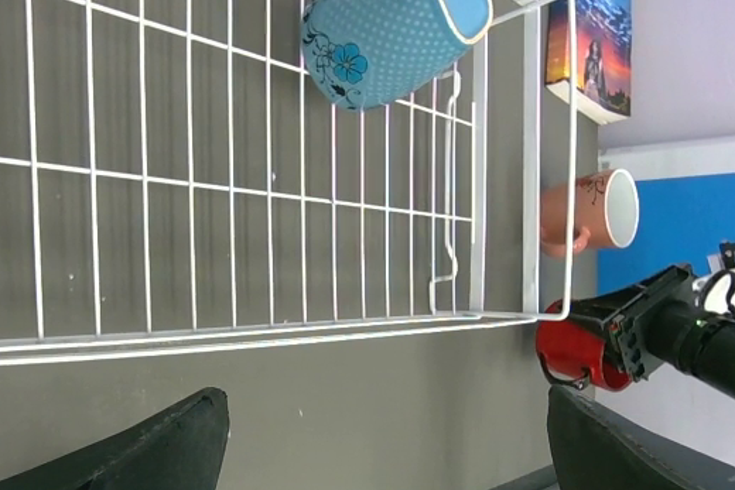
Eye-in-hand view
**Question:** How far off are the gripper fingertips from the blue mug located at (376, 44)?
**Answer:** 263 mm

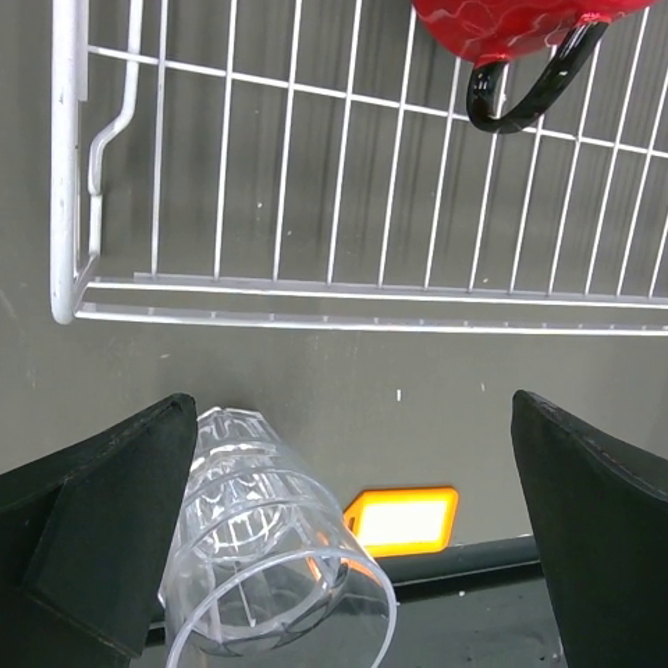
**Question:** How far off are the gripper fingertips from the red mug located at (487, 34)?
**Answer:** 174 mm

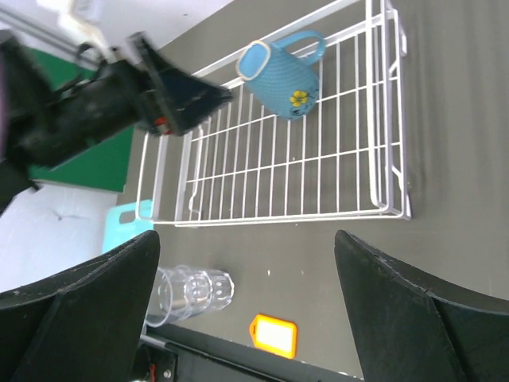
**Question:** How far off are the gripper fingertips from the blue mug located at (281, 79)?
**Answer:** 305 mm

